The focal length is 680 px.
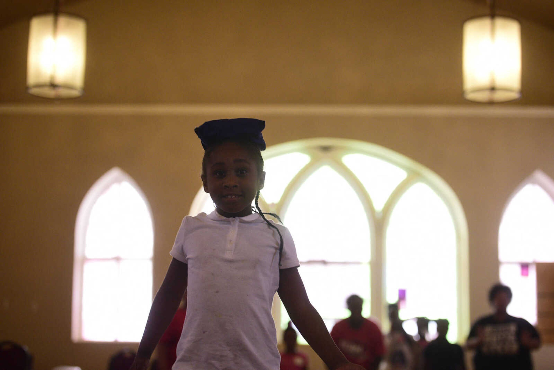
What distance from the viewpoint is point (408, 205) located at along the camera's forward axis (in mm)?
7809

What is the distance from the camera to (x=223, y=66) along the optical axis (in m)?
7.60

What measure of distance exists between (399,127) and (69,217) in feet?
12.5

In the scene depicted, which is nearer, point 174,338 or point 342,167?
point 174,338

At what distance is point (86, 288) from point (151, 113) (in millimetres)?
2141

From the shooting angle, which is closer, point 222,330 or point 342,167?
point 222,330

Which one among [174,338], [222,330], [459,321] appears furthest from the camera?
[459,321]

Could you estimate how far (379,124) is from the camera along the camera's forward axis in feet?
24.6

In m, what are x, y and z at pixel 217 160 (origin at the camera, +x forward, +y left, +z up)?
(1.65, 0.14, 0.06)

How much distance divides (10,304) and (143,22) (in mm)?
3495

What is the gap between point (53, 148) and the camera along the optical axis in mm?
7609

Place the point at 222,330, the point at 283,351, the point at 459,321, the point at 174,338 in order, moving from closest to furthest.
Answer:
the point at 222,330
the point at 174,338
the point at 283,351
the point at 459,321

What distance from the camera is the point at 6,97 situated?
7703 mm

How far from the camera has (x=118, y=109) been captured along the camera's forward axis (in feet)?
24.8

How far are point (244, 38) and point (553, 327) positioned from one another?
4.73 meters

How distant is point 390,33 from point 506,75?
90.2 inches

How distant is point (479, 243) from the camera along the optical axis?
738cm

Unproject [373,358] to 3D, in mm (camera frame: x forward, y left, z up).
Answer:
(4887, -700, -1254)

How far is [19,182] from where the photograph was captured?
7.63 m

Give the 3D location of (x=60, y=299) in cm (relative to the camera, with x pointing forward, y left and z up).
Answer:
(749, 240, -127)

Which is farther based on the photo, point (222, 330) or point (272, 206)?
point (272, 206)

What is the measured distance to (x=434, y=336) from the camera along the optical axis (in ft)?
21.3

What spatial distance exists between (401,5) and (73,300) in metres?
4.94
